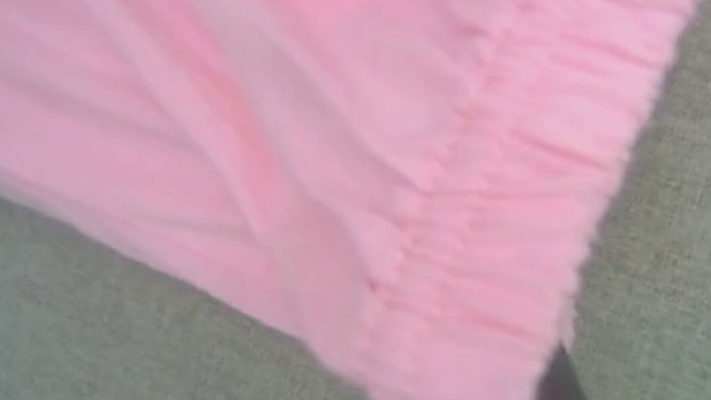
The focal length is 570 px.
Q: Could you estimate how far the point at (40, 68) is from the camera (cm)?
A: around 17 cm
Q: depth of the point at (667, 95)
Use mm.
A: around 114 mm
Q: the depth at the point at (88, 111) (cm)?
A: around 17 cm
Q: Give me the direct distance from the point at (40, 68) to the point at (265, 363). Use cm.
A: around 10 cm
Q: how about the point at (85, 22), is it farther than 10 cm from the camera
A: yes
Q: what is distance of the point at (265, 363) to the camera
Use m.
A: around 0.16 m
